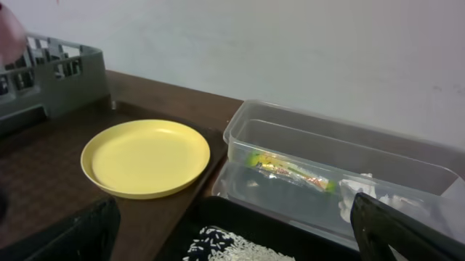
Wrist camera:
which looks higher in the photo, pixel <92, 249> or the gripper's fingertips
In the photo, the gripper's fingertips appear higher than pixel <92, 249>.
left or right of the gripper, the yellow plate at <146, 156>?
The lateral correction needed for the yellow plate at <146, 156> is to the left.
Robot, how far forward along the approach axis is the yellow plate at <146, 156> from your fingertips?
Measured along the approach axis, the fingertips are short of the yellow plate at <146, 156> by 25.0 cm.
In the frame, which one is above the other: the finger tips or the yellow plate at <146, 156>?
In the frame, the yellow plate at <146, 156> is above the finger tips.
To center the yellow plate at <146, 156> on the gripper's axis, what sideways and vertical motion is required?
The alignment correction needed for the yellow plate at <146, 156> in the end effector's frame is 13.5 cm to the left and 12.4 cm down.
